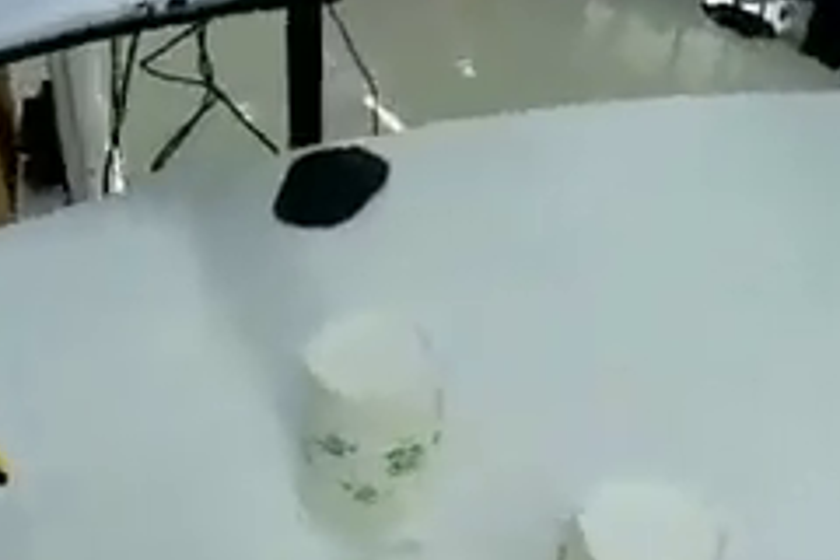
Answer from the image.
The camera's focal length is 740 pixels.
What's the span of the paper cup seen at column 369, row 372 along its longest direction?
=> 97 millimeters.
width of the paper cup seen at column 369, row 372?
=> 57 millimeters.
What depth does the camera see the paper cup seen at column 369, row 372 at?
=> 287 millimeters.
